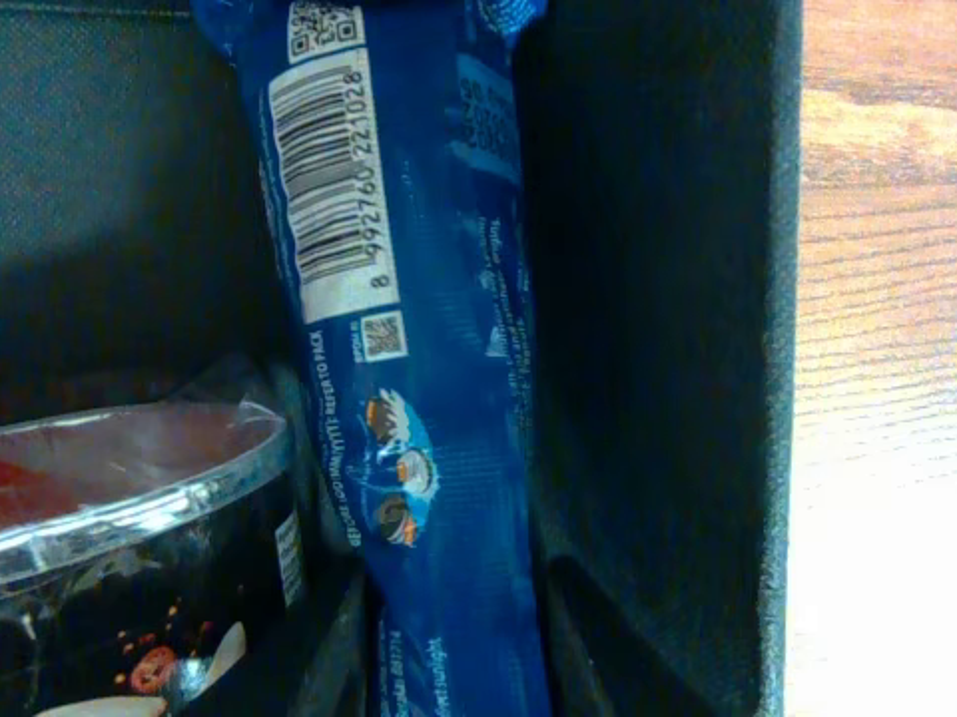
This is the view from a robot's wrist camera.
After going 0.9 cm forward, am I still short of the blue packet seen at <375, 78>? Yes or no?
yes

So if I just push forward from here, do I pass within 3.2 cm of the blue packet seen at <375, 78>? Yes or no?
no

